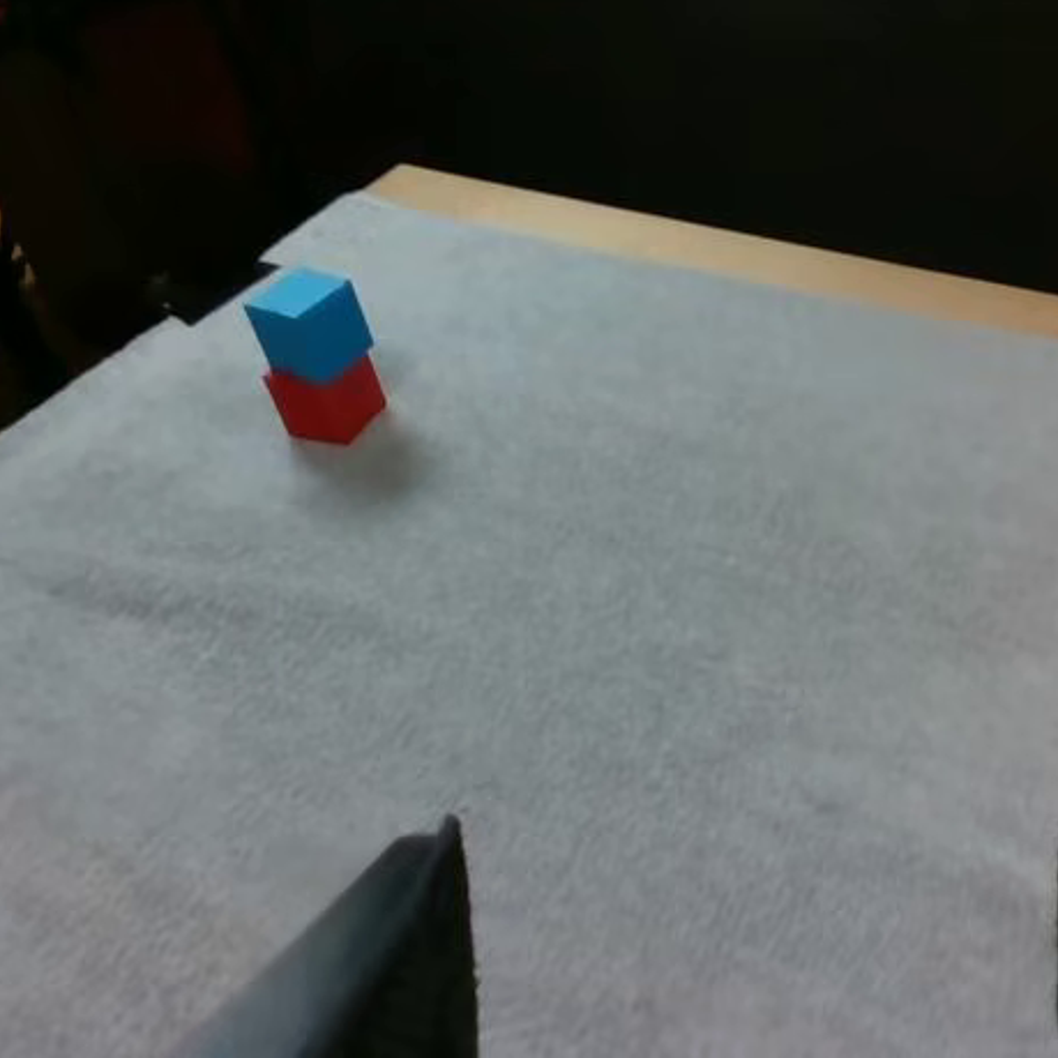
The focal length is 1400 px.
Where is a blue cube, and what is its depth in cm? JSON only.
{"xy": [310, 321], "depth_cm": 69.4}
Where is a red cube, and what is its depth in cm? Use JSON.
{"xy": [330, 413], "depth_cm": 72.6}
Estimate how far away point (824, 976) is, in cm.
46.4
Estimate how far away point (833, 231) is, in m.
1.048
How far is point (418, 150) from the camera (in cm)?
128.1
